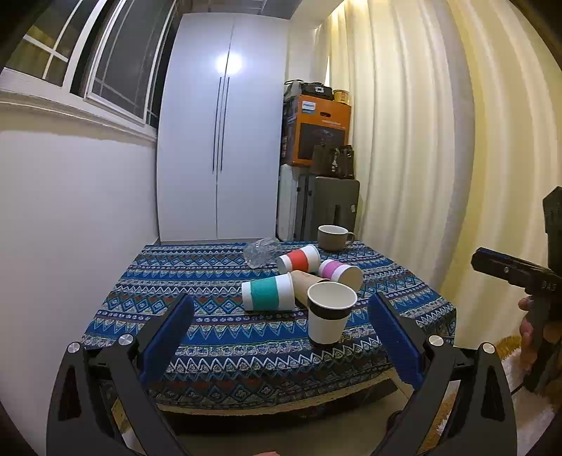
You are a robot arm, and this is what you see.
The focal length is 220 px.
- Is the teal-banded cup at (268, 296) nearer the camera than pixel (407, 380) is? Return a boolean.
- false
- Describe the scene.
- Several cups, some upright and some on their sides, sit on a blue patterned cloth. Behind them are tall white doors, stacked items and a pale curtain. Dark gripper parts show at the bottom, and a hand holds a dark device on the right.
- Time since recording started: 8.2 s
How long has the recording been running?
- 8.2 s
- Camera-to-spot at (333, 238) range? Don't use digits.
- six hundred seventy-five millimetres
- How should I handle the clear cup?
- Grip it gently and lift slowly.
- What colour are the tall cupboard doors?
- The tall cupboard doors are white.
